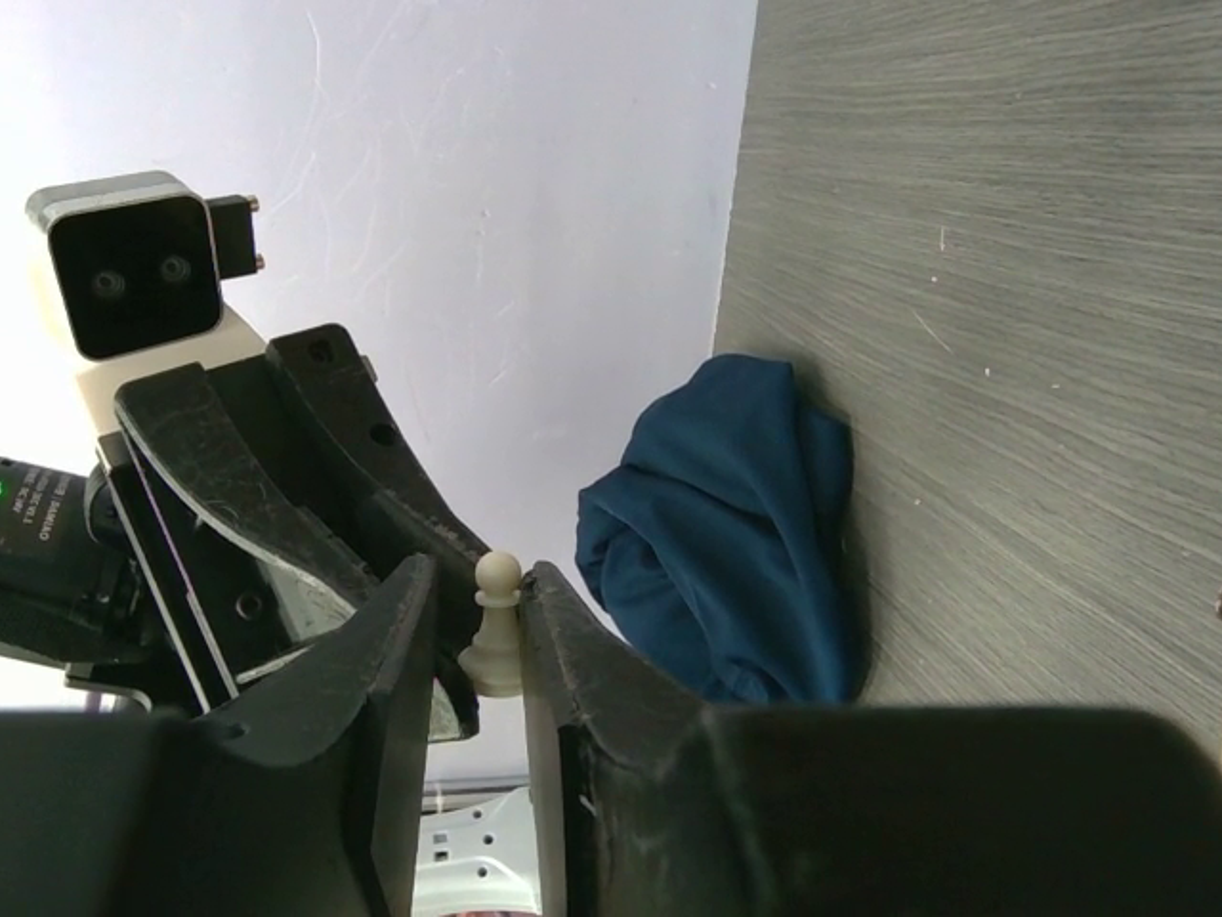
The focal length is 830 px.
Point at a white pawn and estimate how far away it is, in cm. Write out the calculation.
Position in the image: (491, 663)
Edge pixels: (489, 696), (491, 553)
Size in the image = sqrt((491 - 489)^2 + (696 - 553)^2) = 143 px
Real size: about 2.5 cm
Depth = focal length * real size / size in the image = 830 * 2.5 / 143 = 14.5 cm
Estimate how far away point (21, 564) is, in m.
0.280
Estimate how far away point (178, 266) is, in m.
0.228
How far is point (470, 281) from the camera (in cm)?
66.2
